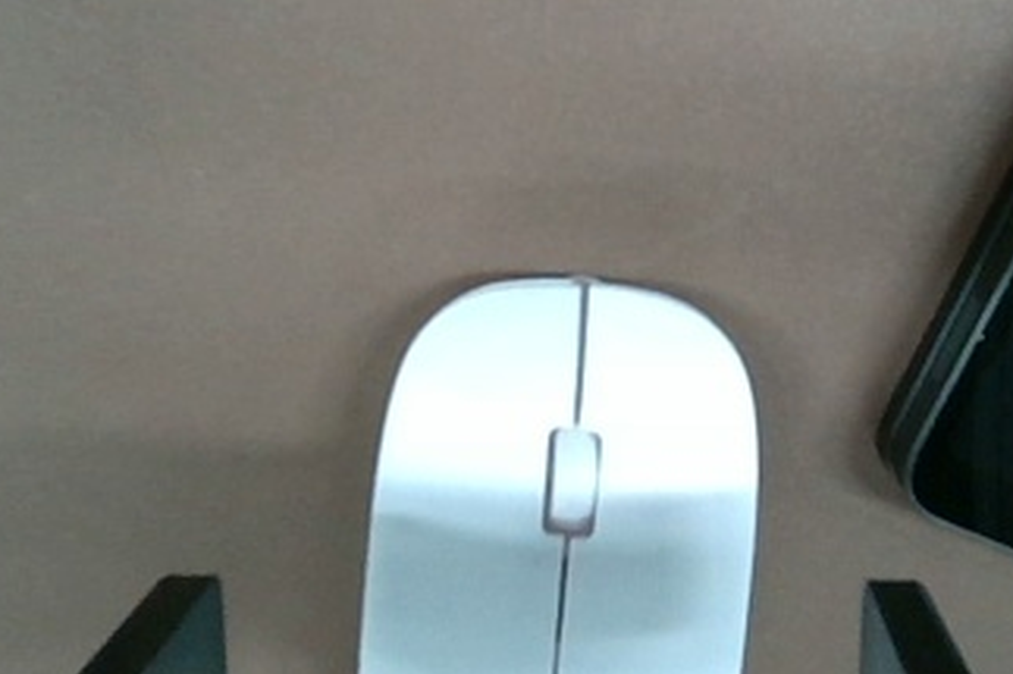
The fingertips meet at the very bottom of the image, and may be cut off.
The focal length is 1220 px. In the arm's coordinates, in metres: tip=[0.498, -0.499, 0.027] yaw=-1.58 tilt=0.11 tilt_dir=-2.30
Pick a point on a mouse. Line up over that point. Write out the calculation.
Mouse: at (556, 647)
Where the gripper would land: (540, 620)
Offset right in the picture: about 0.003 m
Offset up in the picture: about -0.005 m
Picture right, in the arm's axes = (cos(yaw), sin(yaw)) = (cos(-1.58), sin(-1.58)) = (-0.009, -1.000)
Picture up, in the arm's axes = (-sin(yaw), cos(yaw)) = (1.000, -0.009)
Move = offset right * picture right + offset up * picture up = 0.003 * (-0.009, -1.000) + (-0.005) * (1.000, -0.009) = (-0.005, -0.003) m
Goal = tip + move = (0.498, -0.499) + (-0.005, -0.003) = (0.493, -0.502) m
Length of the move = sqrt((-0.005)^2 + (-0.003)^2) = 0.006 m
Already lined up (within 0.02 m)? 0.006 < 0.02, so yes
